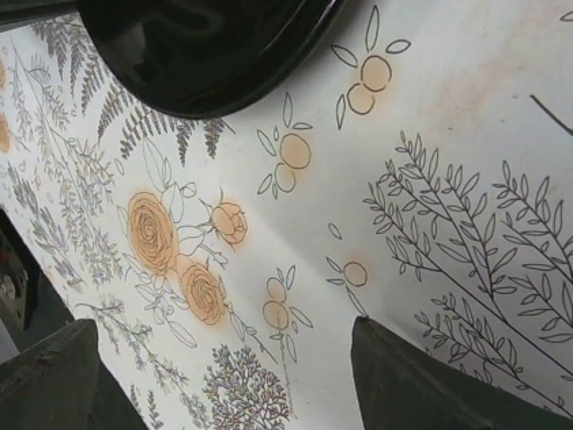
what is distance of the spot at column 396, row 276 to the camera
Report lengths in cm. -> Its depth is about 15.7 centimetres.
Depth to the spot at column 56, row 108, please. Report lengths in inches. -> Maybe 11.1 inches.
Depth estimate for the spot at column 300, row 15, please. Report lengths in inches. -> Roughly 5.9 inches from the viewpoint.
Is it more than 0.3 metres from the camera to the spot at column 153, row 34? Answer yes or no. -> no
